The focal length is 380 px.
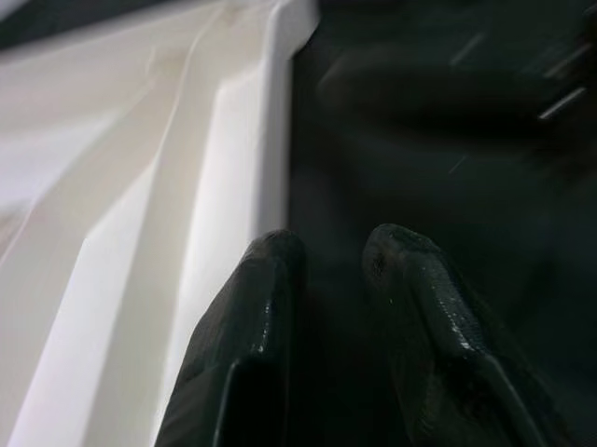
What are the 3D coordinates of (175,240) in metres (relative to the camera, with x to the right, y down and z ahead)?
(-0.051, 0.008, 0.154)

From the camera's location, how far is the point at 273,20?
0.614 ft

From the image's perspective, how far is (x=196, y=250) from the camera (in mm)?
150

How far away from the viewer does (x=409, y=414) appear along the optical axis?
2.74 inches

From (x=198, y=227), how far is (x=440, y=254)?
0.108 meters

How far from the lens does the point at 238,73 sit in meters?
0.203

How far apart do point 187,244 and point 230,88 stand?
0.306 ft

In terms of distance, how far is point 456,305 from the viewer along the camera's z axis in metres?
0.062

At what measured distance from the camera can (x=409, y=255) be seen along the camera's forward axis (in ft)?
0.243

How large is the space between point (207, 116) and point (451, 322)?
16.4cm

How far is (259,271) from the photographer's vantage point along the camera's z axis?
72 millimetres

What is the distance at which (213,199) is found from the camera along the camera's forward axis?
0.534ft

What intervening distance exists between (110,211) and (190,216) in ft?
0.143

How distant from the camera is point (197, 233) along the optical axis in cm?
15.5

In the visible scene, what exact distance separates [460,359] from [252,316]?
0.033 meters

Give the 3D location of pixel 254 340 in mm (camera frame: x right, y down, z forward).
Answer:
(-7, 19, 59)

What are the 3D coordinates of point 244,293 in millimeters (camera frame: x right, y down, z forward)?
(-10, 13, 67)
